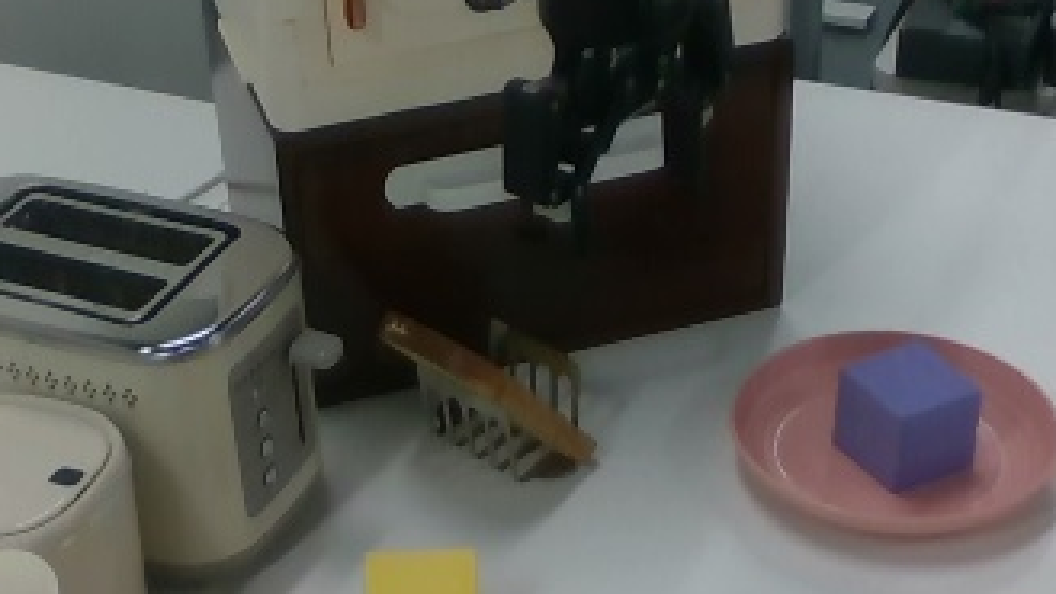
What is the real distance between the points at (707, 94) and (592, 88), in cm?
9.5
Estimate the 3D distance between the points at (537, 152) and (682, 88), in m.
0.097
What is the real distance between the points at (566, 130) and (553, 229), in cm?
5.1
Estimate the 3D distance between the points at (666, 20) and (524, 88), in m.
0.072
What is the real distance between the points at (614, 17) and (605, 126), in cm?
5.9
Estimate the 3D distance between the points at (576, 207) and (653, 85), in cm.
7.2
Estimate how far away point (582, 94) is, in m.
0.926
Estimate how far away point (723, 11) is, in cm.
97.9
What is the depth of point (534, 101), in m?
0.909
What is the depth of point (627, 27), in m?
0.902
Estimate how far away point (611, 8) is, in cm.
89.7
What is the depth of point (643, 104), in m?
0.961
